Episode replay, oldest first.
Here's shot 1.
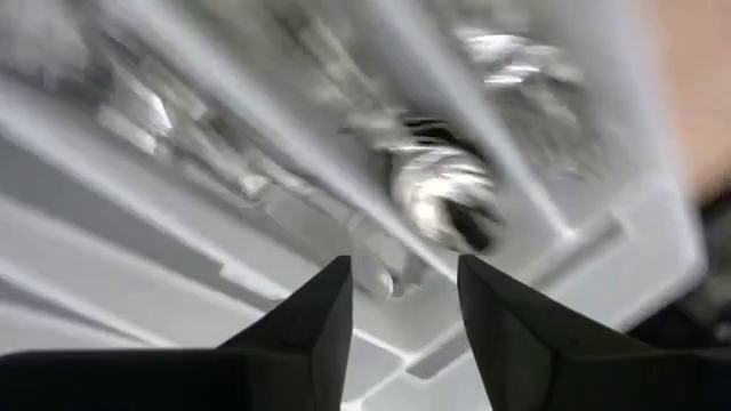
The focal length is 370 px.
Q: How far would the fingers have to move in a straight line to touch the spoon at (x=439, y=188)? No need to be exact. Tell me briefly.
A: The spoon at (x=439, y=188) is 67 millimetres away.
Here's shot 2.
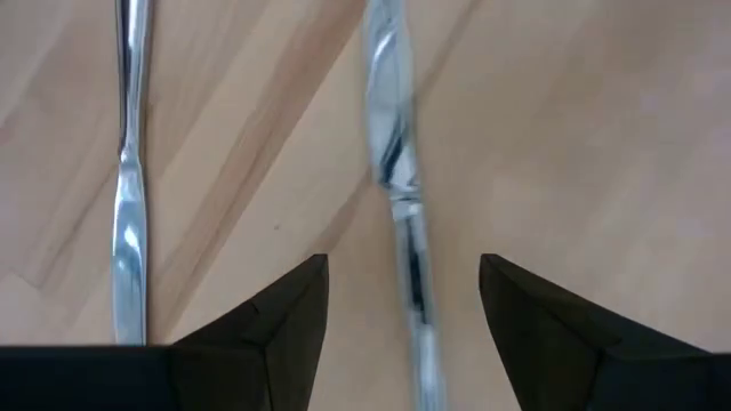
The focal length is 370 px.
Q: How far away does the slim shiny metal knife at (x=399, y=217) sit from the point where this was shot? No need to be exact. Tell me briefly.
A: I'd estimate 178 millimetres.
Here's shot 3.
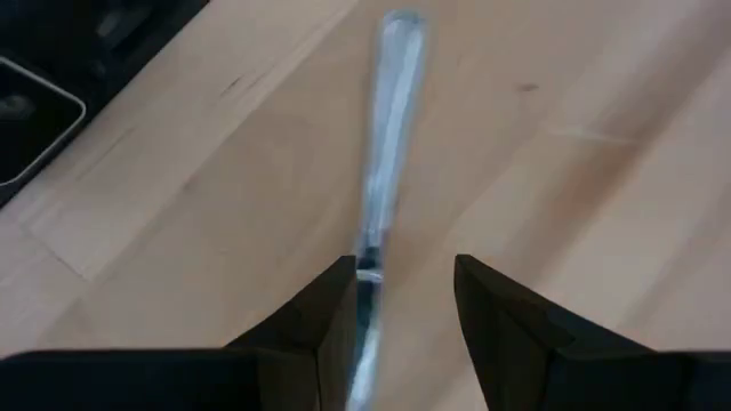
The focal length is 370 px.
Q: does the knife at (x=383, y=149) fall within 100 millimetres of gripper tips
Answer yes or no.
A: yes
